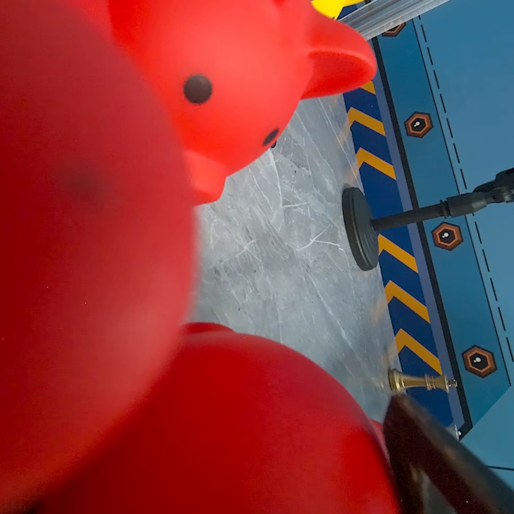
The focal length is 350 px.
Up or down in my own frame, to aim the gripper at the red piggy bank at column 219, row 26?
up
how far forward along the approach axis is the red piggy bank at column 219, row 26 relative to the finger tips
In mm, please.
38 millimetres
